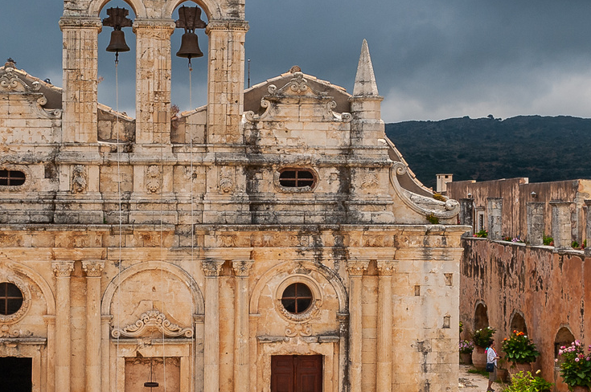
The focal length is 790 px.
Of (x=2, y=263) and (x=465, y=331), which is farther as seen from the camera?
(x=465, y=331)

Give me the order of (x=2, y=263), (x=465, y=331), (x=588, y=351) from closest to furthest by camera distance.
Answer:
(x=2, y=263)
(x=588, y=351)
(x=465, y=331)

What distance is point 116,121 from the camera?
17.7 metres

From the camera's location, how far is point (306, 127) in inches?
717

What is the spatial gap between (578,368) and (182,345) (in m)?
12.8

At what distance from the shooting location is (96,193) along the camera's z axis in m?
17.0

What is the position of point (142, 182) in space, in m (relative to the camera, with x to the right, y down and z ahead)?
(-3.41, -0.30, 17.28)

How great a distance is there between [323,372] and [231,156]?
17.4ft

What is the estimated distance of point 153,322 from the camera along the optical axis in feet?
56.0

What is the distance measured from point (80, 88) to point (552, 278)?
17.2 meters

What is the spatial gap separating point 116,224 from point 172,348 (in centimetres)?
299

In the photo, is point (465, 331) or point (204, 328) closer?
point (204, 328)

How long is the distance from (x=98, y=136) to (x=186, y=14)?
3488 mm

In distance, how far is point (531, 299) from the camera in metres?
28.8

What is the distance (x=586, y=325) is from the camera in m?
24.8

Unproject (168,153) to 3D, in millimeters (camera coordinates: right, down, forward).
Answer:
(-2839, -940, 17360)

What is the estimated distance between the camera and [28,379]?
2274cm

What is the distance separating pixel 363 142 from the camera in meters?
18.4

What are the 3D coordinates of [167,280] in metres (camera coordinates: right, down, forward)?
(-2.84, 1.88, 17.23)

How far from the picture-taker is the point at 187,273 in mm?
17205

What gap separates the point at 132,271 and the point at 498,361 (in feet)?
58.1

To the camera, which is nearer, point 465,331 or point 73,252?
point 73,252

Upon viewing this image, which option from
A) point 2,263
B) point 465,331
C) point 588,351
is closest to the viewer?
point 2,263
